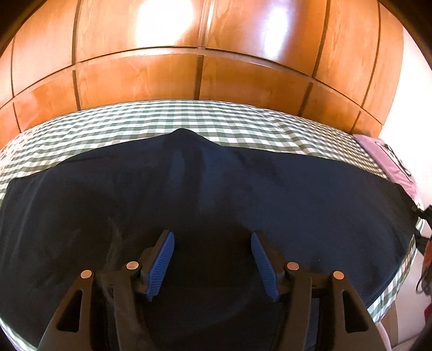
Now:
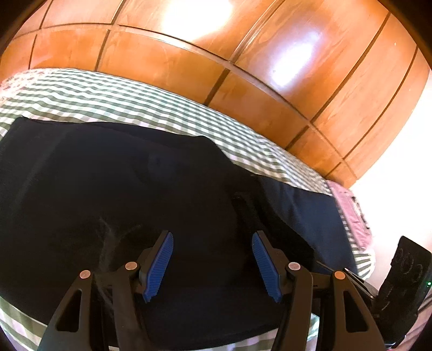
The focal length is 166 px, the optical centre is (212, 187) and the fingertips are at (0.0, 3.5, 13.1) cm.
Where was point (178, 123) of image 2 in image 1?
[161, 126]
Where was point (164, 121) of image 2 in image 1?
[146, 130]
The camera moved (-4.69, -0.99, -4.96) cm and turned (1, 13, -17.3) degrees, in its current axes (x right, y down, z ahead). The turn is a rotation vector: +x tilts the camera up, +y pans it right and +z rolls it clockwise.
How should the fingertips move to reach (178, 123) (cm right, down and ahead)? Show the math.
Match in image 1: (161, 126)
Lens distortion: small
With the camera's turn undone = (161, 126) rotated by (-1, -13, 17.3) degrees = (140, 105)
Disparity in x = 140 - 178 = -38 px
Pixels from centre = 140 - 212 = -72 px
Depth = (focal length * move right - pixels from centre * move ahead) / disparity = (166 * (-4.69) - (-72) * (-4.96)) / (-38) = (-778.54 - 357.12) / (-38) = -1135.66 / (-38) = 29.9 cm
Right of the camera: about -6.5 cm
Down from the camera: about -12.4 cm
From the fingertips = (right, down, depth) - fingertips = (-6.5, -12.4, 29.9) - (0.0, 3.5, 13.1) = (-6.5, -15.9, 16.8) cm
Between the fingers? no
